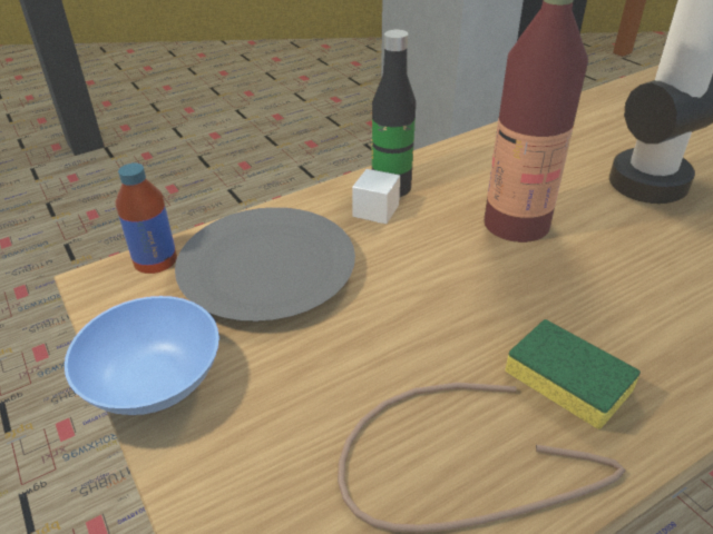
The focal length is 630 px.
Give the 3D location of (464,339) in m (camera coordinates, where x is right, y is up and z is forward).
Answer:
(0.119, -0.081, 0.718)

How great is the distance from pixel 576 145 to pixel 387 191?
0.38 m

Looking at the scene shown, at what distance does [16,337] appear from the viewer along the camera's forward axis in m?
2.00

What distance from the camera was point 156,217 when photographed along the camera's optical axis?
0.77 metres

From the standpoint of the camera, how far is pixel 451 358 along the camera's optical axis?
696mm

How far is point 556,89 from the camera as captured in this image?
719mm

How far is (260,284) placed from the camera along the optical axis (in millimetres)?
787

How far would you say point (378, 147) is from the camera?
2.941ft

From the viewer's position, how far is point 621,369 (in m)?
0.64

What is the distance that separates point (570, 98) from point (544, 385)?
32.5 centimetres

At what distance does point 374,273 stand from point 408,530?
0.34m

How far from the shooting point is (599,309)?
2.476ft

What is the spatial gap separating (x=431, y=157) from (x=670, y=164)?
13.25 inches

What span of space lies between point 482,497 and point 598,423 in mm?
140

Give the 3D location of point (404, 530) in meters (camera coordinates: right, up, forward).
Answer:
(0.040, -0.223, 0.540)

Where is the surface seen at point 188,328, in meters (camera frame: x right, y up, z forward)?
(-0.188, -0.069, 0.700)

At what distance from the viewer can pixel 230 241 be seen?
0.85 m

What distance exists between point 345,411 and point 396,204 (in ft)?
1.19
